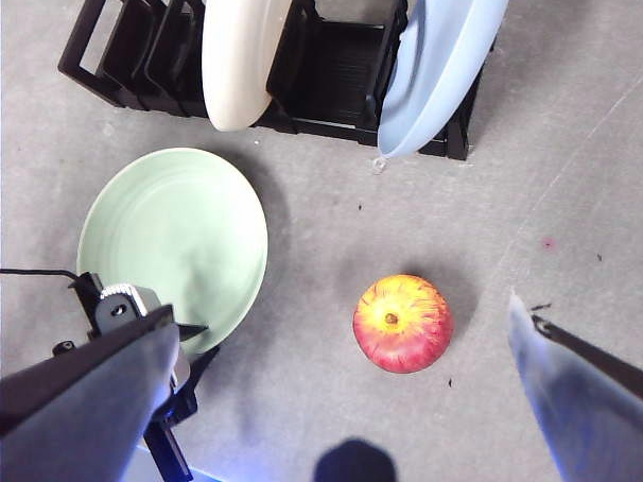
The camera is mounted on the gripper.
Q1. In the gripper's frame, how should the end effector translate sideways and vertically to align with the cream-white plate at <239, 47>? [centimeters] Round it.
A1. Move 7 cm to the left and 7 cm up.

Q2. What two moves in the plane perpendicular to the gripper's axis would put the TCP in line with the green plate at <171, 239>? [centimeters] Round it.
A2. The sideways and vertical offset from the gripper's axis to the green plate at <171, 239> is 17 cm to the left and 11 cm down.

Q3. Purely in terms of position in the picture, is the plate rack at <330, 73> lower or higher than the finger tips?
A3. In the picture, the plate rack at <330, 73> appears higher than the finger tips.

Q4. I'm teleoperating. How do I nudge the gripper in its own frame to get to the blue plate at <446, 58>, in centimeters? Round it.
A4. The TCP reaches the blue plate at <446, 58> after a tool-frame translation of 6 cm to the right, 6 cm up and 18 cm forward.

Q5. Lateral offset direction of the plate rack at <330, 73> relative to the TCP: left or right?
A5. Should be left.

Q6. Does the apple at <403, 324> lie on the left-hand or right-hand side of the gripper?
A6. Confirmed: right.

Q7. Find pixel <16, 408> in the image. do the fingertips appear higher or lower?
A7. The fingertips are higher in the image.

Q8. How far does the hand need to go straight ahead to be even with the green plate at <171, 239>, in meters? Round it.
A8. Around 0.32 m to go.

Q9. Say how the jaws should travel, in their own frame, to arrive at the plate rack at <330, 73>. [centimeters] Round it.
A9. Measured from the fingertips in the gripper's frame, the plate rack at <330, 73> lies 2 cm to the left, 4 cm up and 37 cm forward.

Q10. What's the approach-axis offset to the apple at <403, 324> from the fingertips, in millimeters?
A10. Looks like 170 mm.

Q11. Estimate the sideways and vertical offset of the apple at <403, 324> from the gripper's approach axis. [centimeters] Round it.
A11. The sideways and vertical offset from the gripper's axis to the apple at <403, 324> is 4 cm to the right and 11 cm down.

